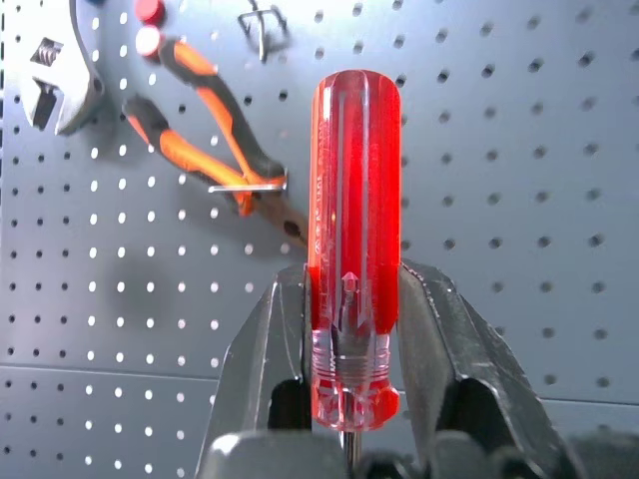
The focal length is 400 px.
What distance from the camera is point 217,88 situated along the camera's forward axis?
9.22 inches

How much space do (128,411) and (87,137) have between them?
0.20 meters

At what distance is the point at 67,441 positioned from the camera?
284 mm

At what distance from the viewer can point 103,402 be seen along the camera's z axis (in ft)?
0.90

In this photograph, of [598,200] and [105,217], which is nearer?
[598,200]

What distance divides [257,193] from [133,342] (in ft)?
0.45

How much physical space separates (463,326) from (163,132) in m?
0.22

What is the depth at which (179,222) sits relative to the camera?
263mm

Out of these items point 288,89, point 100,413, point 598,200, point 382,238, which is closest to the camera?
point 382,238

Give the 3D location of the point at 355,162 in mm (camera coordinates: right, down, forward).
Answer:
(10, -20, 98)

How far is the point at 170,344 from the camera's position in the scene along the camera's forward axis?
26.1 cm

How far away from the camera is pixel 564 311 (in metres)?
0.20

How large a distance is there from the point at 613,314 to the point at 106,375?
0.32 m

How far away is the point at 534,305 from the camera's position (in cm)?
20.9

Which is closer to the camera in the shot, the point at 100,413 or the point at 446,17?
the point at 446,17

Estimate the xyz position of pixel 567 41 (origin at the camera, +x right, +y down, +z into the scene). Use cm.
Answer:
(13.3, -10.7, 20.5)

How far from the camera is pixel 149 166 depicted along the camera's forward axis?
270 mm

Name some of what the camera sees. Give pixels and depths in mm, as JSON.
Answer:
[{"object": "slim red-handled screwdriver", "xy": [353, 248], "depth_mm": 97}, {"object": "wrench", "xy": [55, 70], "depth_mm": 271}]
